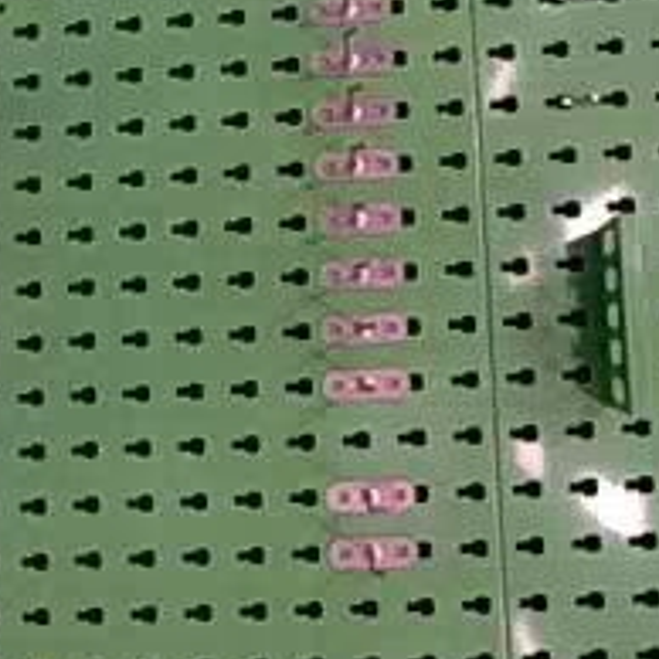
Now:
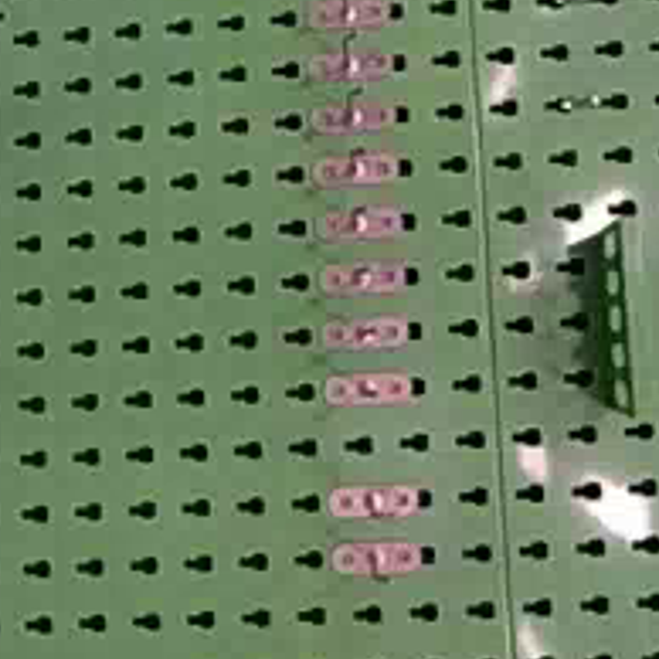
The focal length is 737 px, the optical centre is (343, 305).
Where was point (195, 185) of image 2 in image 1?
[195, 179]
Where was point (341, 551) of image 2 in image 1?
[338, 546]
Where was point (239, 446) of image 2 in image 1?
[237, 440]
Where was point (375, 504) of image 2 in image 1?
[372, 499]
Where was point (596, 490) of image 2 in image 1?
[592, 487]
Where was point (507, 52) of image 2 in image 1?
[508, 48]
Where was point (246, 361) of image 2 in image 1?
[245, 356]
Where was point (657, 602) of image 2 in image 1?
[653, 598]
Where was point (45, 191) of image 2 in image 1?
[45, 185]
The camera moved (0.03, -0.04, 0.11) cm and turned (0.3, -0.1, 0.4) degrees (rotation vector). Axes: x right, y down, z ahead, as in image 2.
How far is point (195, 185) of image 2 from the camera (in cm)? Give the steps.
Same point in image 1: (195, 179)
Lens distortion: small
Corrected for the turn = (195, 179) rotated by (-0.3, 0.1, -0.4) degrees = (196, 184)
Disparity in x = 196 - 195 = 1 px, too small to triangulate
Depth by eye: about 70.1 cm
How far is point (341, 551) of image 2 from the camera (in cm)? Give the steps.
Same point in image 1: (338, 546)
Lens distortion: small
Corrected for the turn = (338, 546) rotated by (-0.3, 0.1, -0.4) degrees = (341, 550)
Disparity in y = 550 - 551 = -1 px, too small to triangulate
Depth by eye: about 64.8 cm
